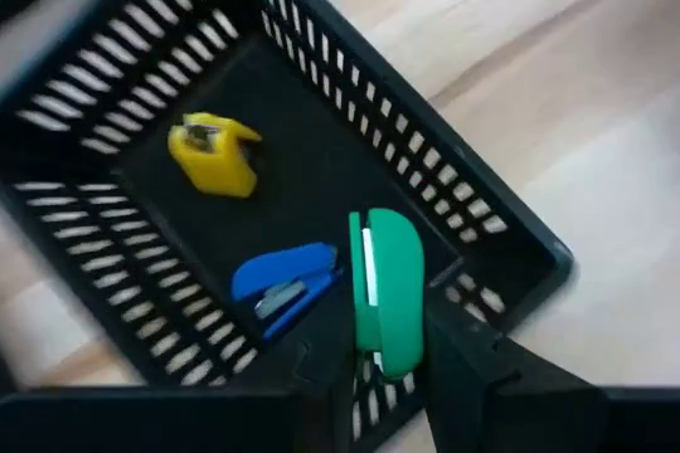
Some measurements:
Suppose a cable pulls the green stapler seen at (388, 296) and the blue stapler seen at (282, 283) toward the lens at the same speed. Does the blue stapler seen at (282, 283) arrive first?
no
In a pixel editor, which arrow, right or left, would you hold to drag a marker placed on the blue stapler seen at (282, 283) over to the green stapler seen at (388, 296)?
right
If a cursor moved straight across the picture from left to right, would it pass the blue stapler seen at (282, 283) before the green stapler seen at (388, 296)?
yes
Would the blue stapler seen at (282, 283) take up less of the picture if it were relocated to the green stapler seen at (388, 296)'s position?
no
